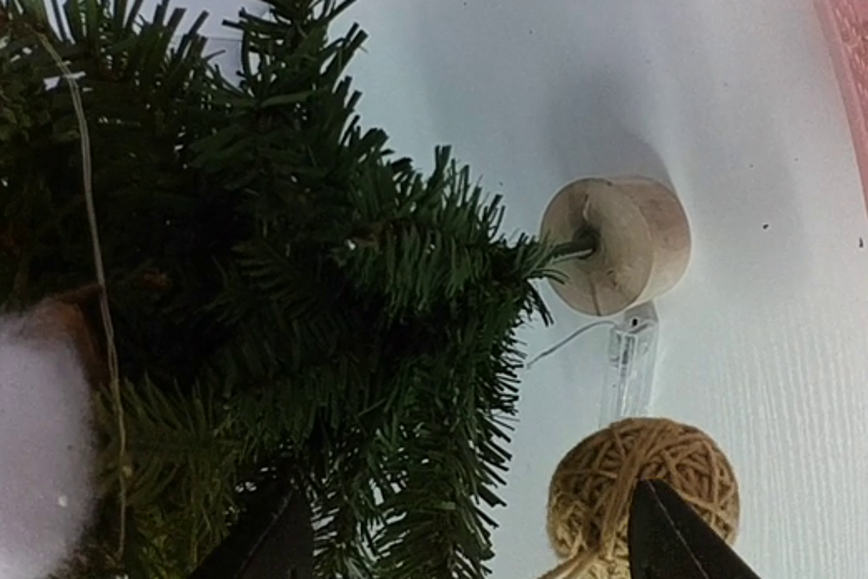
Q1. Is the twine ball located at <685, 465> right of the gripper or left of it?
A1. right

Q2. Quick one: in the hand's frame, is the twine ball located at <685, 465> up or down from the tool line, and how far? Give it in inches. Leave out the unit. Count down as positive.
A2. 0.8

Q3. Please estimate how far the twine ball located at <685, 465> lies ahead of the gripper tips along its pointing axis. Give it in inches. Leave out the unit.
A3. 1.0

